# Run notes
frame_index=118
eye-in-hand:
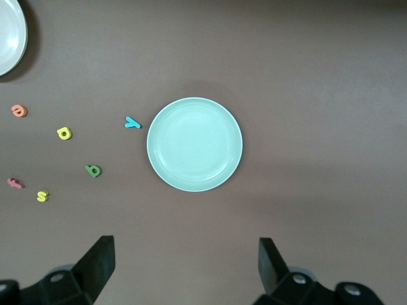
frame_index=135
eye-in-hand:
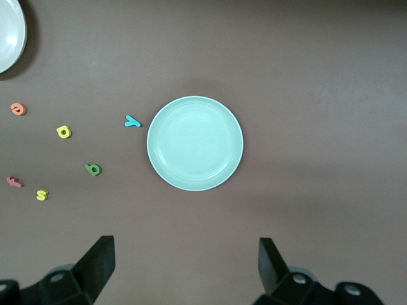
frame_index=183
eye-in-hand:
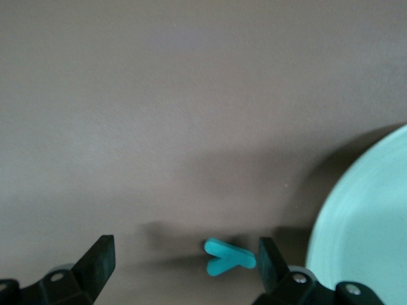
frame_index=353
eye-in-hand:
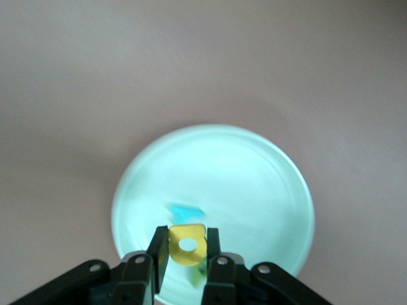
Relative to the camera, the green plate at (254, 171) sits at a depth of twenty-five centimetres.
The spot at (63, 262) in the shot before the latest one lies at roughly eighteen centimetres from the camera.
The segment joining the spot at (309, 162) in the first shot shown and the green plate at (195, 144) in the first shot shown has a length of twenty-five centimetres.
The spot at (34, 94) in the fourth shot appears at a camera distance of twenty-five centimetres.
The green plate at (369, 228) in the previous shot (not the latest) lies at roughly fifteen centimetres from the camera.
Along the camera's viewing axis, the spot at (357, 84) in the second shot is fifty centimetres out.
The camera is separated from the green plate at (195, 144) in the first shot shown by fifty-three centimetres.
